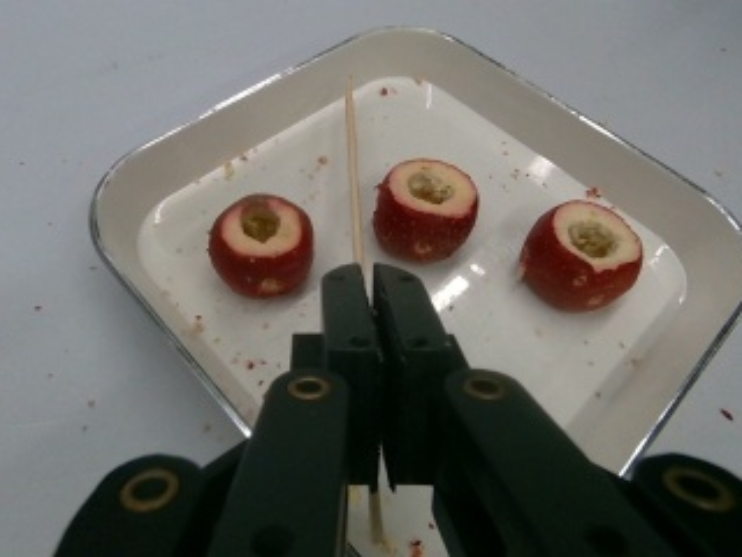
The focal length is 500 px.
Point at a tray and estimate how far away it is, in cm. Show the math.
Pixel: (606, 365)
Edge pixels: (181, 127), (659, 426)
Span in pixels = √((659 - 181)² + (426 - 127)²) = 564 px
Physical span ≈ 15.2 cm
Depth = focal length · physical span / span in pixels = 500 · 15.2 / 564 = 13.5 cm
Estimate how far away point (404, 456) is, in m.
0.08
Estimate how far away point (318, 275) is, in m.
0.15
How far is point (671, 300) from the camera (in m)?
0.15
